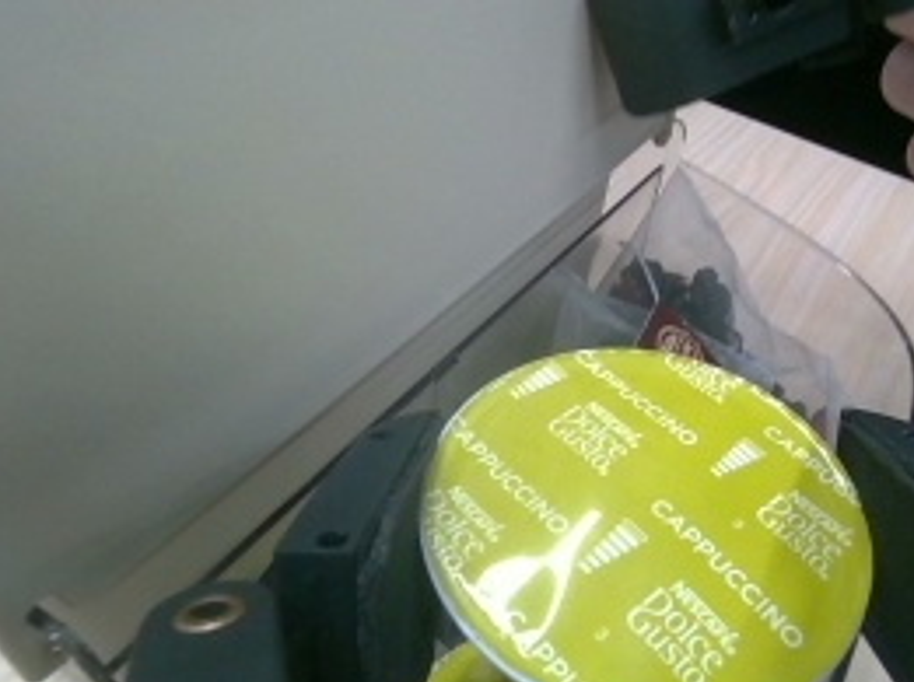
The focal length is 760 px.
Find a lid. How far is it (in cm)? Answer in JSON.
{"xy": [646, 543], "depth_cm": 7.4}
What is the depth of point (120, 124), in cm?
6.9
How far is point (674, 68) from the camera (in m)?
0.130
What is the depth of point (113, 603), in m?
0.081
